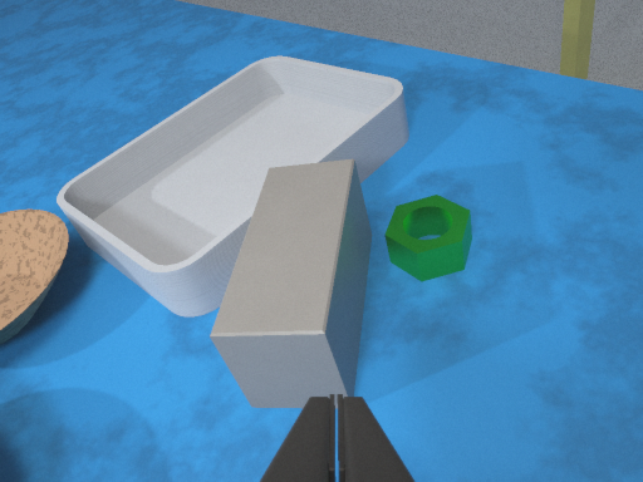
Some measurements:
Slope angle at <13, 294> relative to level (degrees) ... 0
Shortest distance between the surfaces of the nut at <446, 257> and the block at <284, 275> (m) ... 0.011
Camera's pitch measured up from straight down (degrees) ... 49
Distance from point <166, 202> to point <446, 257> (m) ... 0.199
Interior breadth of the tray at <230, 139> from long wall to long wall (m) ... 0.136
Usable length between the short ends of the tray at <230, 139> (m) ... 0.192
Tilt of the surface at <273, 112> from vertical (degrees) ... 90
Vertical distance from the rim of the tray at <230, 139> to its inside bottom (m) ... 0.030
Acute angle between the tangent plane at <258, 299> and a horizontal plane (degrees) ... 0
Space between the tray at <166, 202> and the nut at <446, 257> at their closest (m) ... 0.051
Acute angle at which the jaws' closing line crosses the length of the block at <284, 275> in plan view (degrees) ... 82
